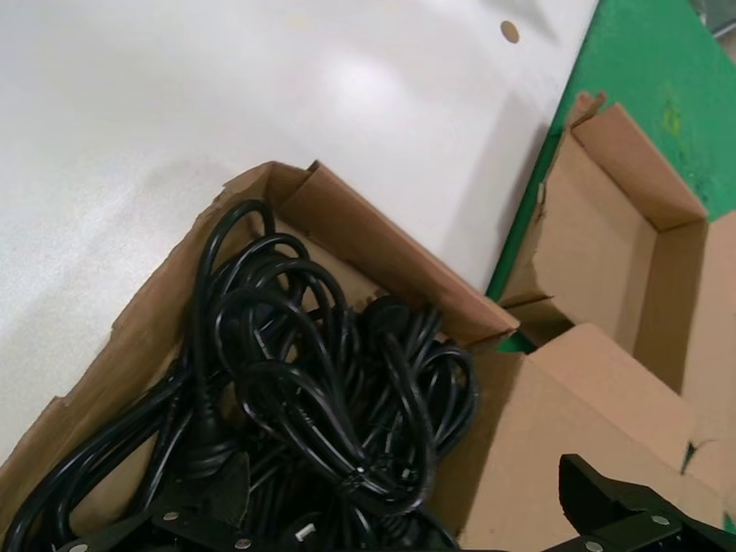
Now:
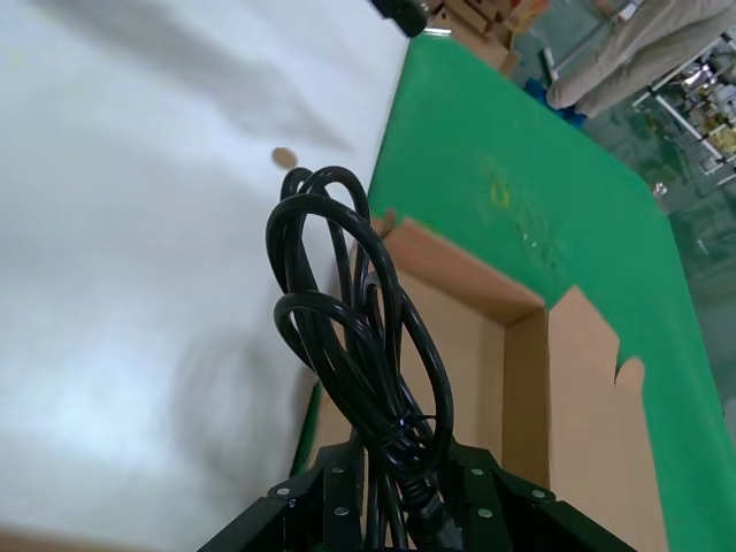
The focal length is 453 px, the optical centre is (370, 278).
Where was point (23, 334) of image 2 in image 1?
[335, 107]
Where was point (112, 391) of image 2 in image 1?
[386, 169]
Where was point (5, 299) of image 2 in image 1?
[325, 78]
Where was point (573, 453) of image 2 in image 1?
[707, 338]
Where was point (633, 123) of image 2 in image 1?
out of view
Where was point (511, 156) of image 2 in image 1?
[686, 89]
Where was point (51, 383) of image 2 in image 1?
[351, 149]
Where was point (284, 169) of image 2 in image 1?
[508, 41]
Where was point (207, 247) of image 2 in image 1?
[451, 86]
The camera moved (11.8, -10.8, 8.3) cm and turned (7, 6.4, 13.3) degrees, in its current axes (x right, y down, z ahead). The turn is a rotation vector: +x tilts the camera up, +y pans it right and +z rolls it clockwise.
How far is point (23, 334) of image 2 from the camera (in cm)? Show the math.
Same point in image 1: (335, 107)
Lens distortion: small
Without the rotation = (335, 107) rotated by (-7, -6.4, -13.3) degrees = (254, 183)
Shift in x = 254 − 23 = 231 px
Pixels from centre = 254 − 370 = -116 px
Depth = (focal length × move right − pixels from centre × move ahead) / shift = (453 × 11.8 − (-116) × 8.3) / 231 = (5345.4 − (-962.8)) / 231 = 6308.2 / 231 = 27.3 cm
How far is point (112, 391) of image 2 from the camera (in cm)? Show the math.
Same point in image 1: (386, 169)
Lens distortion: small
Without the rotation = (386, 169) rotated by (-7, -6.4, -13.3) degrees = (317, 230)
Shift in x = 317 − 112 = 205 px
Pixels from centre = 317 − 370 = -53 px
Depth = (focal length × move right − pixels from centre × move ahead) / shift = (453 × 11.8 − (-53) × 8.3) / 205 = (5345.4 − (-439.9)) / 205 = 5785.3 / 205 = 28.2 cm
